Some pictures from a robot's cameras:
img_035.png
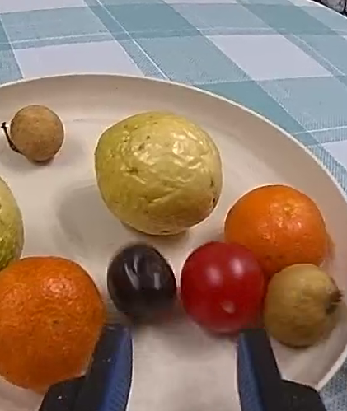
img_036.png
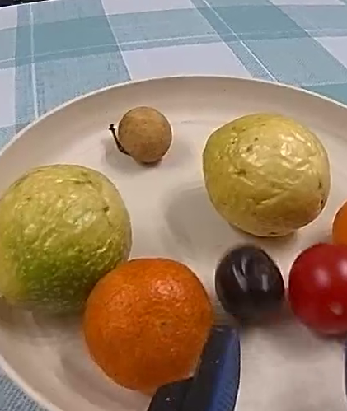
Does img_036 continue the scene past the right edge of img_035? No.
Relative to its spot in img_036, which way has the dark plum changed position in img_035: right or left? Left.
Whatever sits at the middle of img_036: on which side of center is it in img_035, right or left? Left.
